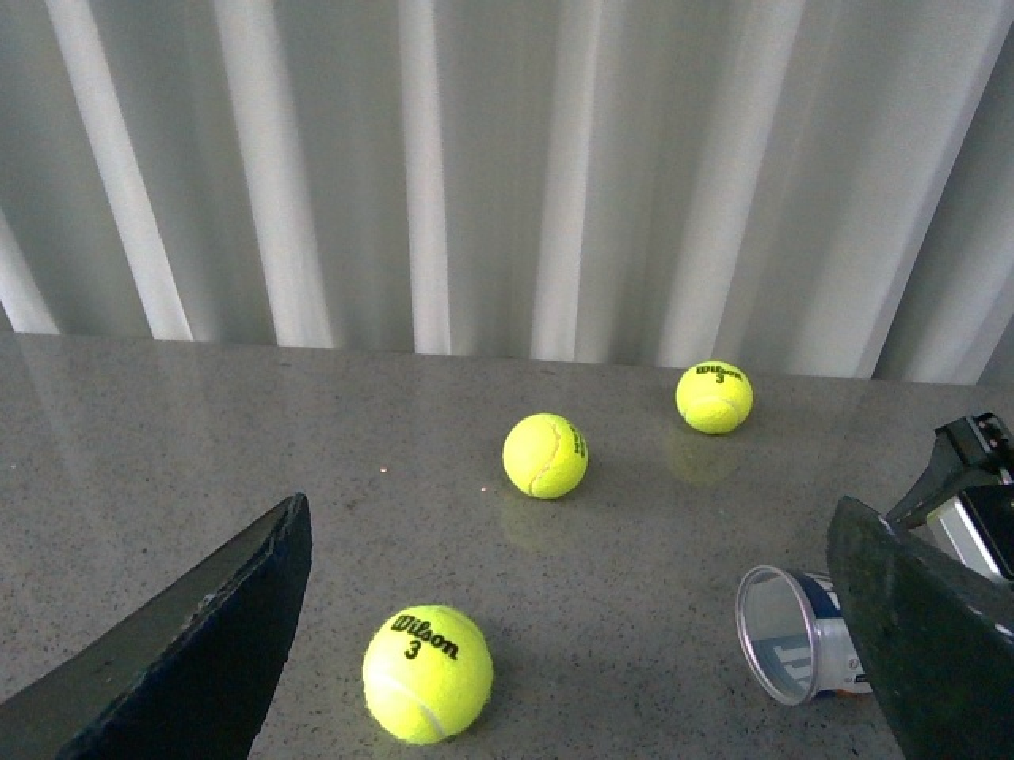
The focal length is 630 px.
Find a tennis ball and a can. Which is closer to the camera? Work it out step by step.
Tennis ball: at (428, 665), depth ≈ 31.1 cm
Can: at (794, 673), depth ≈ 38.0 cm
Depths: 31.1 < 38.0
Closer to the camera: tennis ball
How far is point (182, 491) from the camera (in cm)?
49.2
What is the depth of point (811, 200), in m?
0.629
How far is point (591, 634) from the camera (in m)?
0.400
